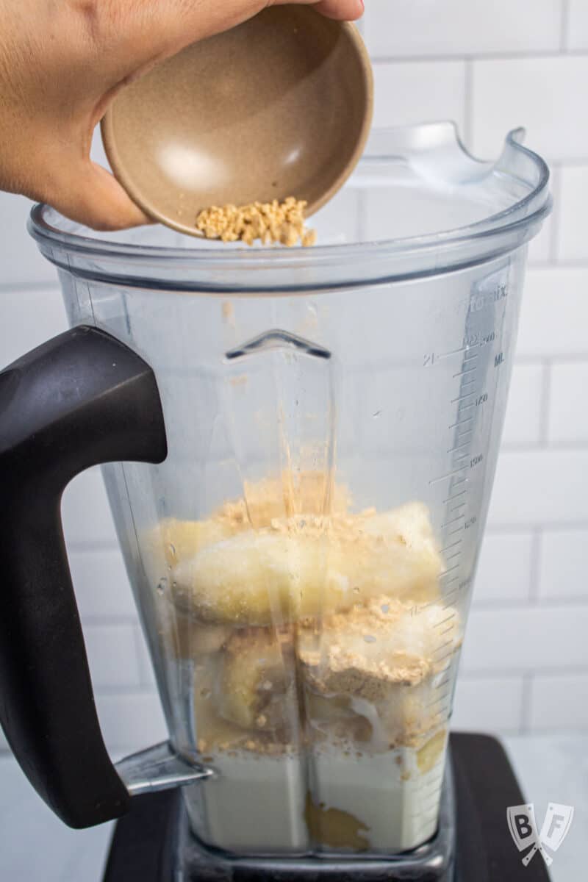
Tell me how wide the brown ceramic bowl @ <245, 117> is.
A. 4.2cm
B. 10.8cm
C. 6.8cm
B
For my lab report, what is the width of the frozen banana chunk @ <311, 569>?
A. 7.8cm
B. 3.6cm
B
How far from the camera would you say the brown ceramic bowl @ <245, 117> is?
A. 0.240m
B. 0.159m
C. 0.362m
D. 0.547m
D
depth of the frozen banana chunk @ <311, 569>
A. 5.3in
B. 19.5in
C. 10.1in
B
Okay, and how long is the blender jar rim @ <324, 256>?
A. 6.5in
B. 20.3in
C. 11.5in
A
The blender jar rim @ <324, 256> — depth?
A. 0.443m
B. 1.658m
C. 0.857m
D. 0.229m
A
